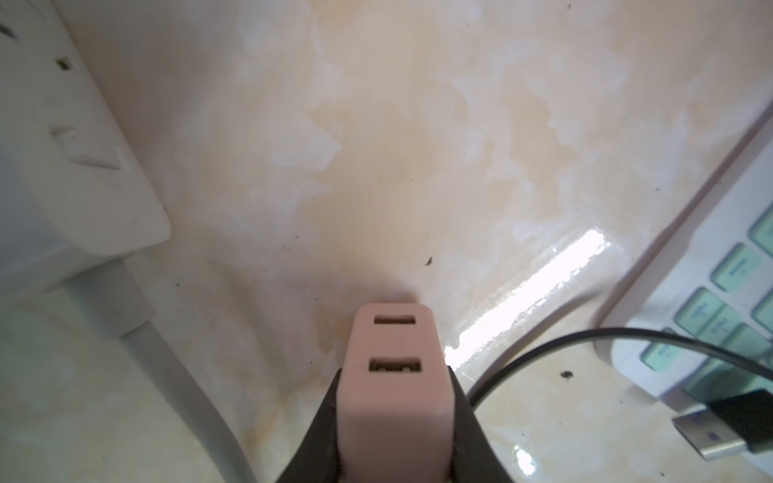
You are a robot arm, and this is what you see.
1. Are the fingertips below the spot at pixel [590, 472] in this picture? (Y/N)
N.
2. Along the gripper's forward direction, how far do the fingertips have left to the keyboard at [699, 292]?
Approximately 1.1 cm.
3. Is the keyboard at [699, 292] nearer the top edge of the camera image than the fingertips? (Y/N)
Y.
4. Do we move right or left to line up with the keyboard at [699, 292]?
Right for the keyboard at [699, 292].
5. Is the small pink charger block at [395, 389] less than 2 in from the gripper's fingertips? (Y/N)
Y.
